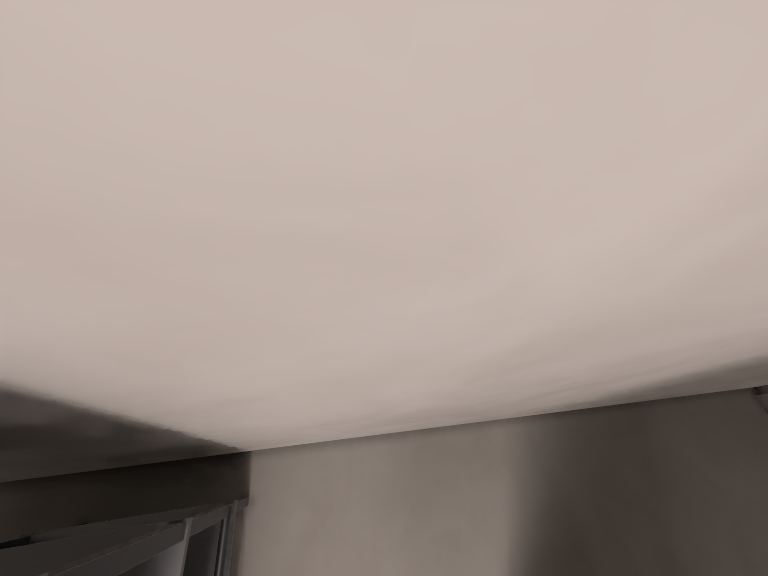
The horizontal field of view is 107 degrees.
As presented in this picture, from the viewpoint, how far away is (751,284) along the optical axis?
27.4 cm

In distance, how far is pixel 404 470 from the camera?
1240 millimetres

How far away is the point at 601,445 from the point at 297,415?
1.674 meters

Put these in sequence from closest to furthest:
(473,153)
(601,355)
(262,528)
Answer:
(473,153) < (601,355) < (262,528)

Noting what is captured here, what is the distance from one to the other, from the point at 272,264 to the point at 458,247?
0.105 meters

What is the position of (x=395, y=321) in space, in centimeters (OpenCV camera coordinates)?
(1.0, 2.9, 24.3)

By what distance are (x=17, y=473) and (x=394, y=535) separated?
1.225m

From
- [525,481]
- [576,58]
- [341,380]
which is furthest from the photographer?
[525,481]

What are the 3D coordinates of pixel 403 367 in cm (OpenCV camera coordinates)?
(2.6, 10.4, 37.2)

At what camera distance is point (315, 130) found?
0.098 meters

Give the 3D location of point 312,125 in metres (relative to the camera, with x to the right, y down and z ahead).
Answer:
(-0.024, -0.055, 0.096)

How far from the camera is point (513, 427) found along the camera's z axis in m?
1.433

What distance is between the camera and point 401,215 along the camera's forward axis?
0.137 m

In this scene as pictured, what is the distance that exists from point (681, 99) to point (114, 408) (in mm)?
571

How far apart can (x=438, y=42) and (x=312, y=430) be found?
3.055 ft

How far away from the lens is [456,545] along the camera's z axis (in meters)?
1.138

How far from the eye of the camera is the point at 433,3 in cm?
7.4

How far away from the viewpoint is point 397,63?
84 millimetres

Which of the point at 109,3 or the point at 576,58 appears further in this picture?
the point at 576,58

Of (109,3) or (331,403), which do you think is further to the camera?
(331,403)

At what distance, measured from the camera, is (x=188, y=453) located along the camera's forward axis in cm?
95.3

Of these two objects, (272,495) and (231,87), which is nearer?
(231,87)

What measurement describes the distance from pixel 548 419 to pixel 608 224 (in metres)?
1.682
